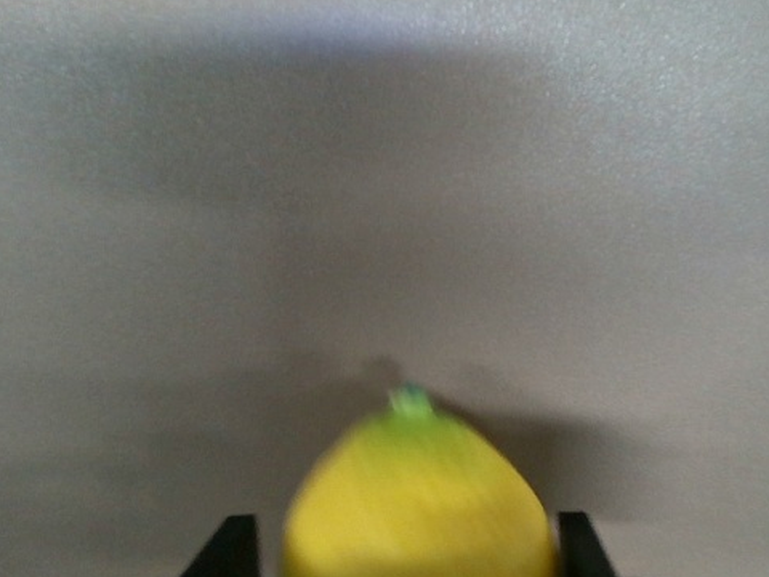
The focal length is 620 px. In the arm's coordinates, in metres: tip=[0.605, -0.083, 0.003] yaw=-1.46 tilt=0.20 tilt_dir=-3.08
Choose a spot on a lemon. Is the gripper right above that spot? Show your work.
Lemon: at (414, 552)
Where the gripper would land: (408, 531)
Offset right in the image ≈ 0.005 m
Offset up in the image ≈ 0.025 m, ignoring height (the point only appears below the landing spot because of the viewpoint)
Image right, in the arm's axes = (cos(yaw), sin(yaw)) = (cos(-1.46), sin(-1.46)) = (0.111, -0.994)
Image up, in the arm's axes = (-sin(yaw), cos(yaw)) = (0.994, 0.111)
Move = offset right · image right + offset up · image up = 0.005 · (0.111, -0.994) + 0.025 · (0.994, 0.111) = (0.025, -0.002) m
New position = tip + move = (0.605, -0.083) + (0.025, -0.002) = (0.630, -0.085) m
Distance to move = √(0.025² + (-0.002)²) = 0.025 m
Lined up (within 0.02 m)? 0.025 ≥ 0.02, so no
